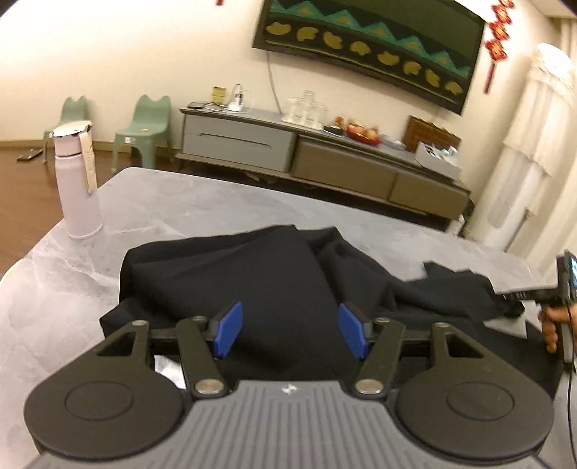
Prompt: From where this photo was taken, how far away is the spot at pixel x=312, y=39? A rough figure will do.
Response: 1.2 m

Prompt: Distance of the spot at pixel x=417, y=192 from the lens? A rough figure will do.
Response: 1.5 m

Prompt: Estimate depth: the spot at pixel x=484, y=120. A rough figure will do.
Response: 1.4 m

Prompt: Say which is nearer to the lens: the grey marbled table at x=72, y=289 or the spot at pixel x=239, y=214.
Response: the grey marbled table at x=72, y=289

